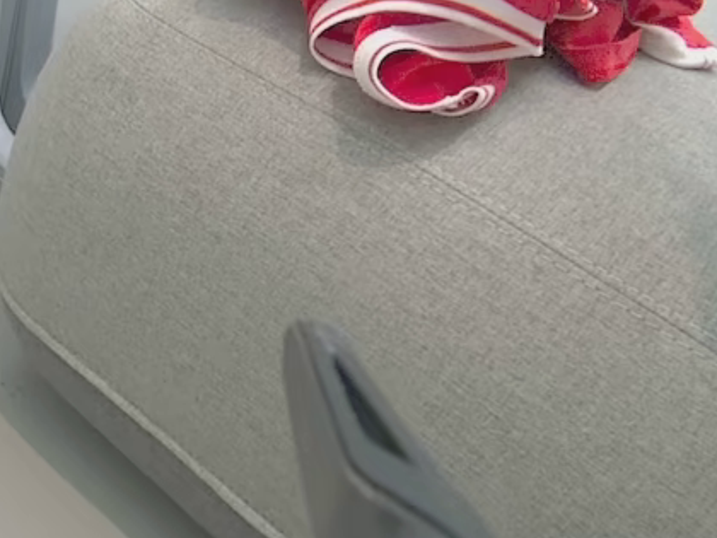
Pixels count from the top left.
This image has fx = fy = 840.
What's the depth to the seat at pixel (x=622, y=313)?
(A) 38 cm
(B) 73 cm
(A)
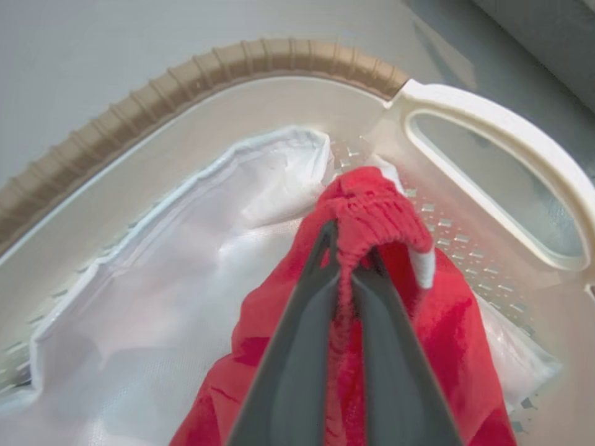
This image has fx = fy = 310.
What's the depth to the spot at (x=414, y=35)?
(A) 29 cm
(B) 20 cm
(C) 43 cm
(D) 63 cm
(A)
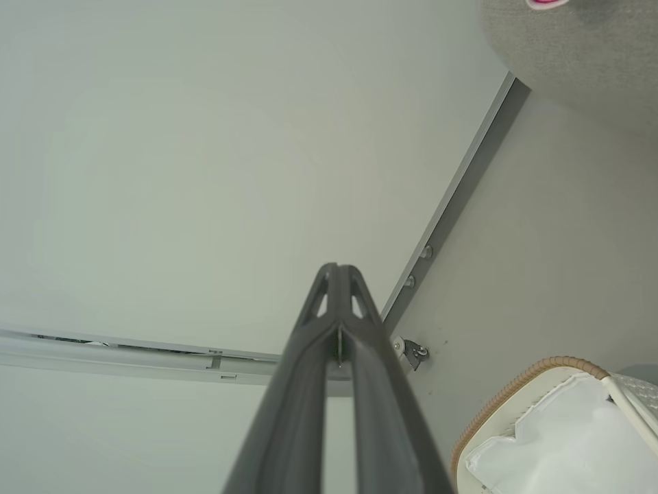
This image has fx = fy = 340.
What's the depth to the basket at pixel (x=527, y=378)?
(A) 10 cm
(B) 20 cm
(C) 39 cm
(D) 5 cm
(C)
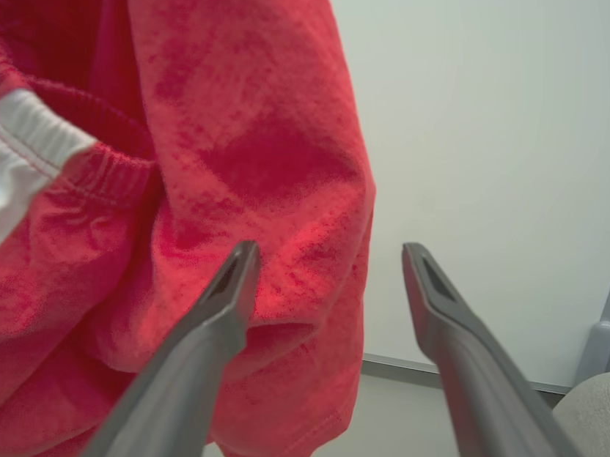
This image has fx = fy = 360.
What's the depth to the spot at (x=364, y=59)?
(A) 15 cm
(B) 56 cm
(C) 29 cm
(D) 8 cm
(B)
